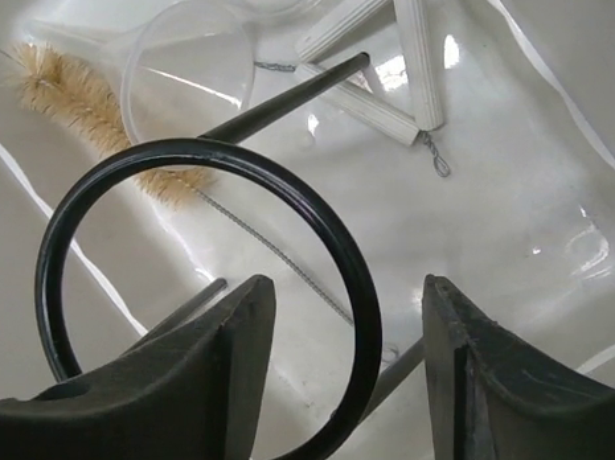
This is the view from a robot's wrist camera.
[request] Which way would a fan aimed from the funnel near (177,62) at the tan bristle brush near (64,89) push the air, left or right as seen by the camera?
[reply] left
[request] Does nudging the funnel near (177,62) on its left side, as the camera sees it, move it closer or farther, relative to the tan bristle brush near (64,89)?
[reply] farther
